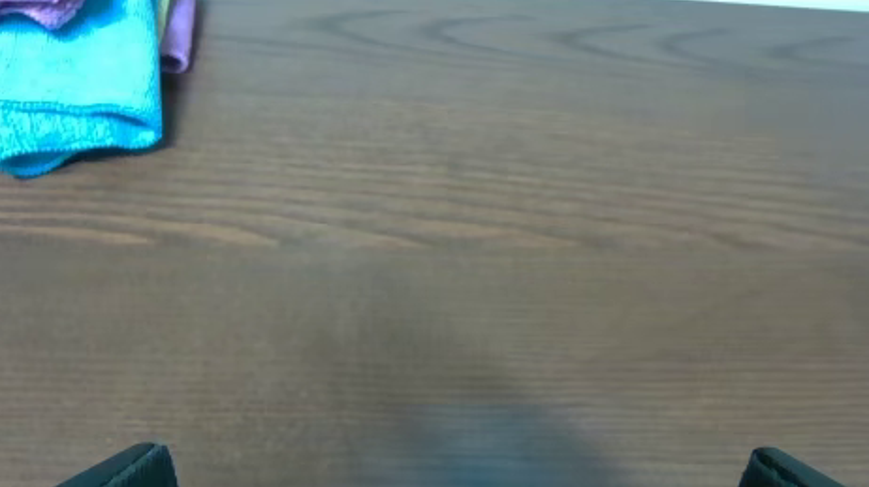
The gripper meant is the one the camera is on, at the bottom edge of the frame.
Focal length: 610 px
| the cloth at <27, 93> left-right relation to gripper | Left |
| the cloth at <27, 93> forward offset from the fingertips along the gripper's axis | 25.7 cm |
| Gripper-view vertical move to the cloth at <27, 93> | Up |
